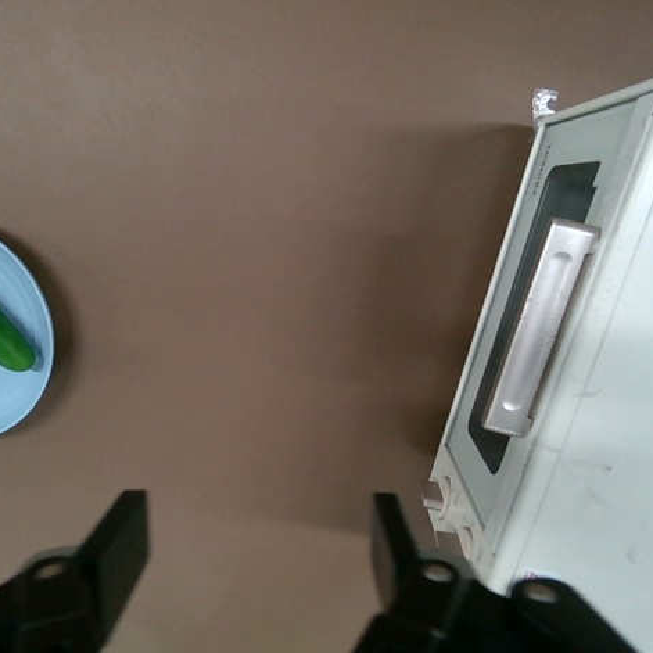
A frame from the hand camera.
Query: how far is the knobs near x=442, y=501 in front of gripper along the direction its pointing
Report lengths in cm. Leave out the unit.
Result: 27.9
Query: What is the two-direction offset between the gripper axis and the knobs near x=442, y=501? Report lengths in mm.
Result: right: 127 and down: 135
